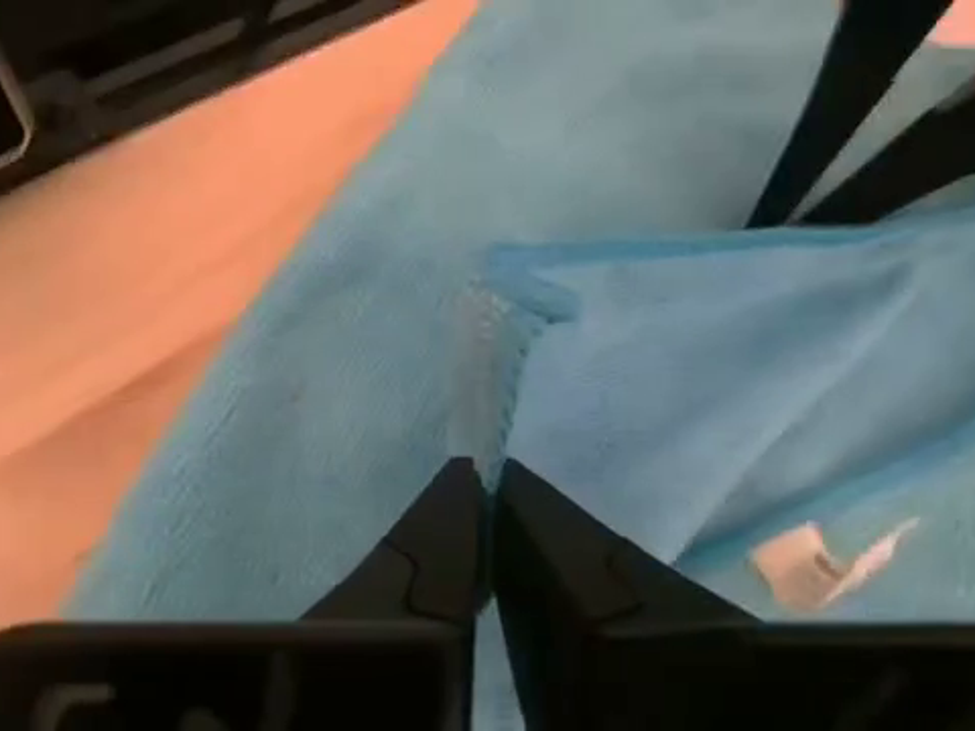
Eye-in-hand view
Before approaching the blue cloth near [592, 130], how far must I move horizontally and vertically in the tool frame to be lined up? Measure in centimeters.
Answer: Move the gripper 3.5 centimeters to the right and 5.4 centimeters up.
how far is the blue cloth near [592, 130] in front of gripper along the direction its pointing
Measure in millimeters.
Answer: About 99 millimeters, forward only.
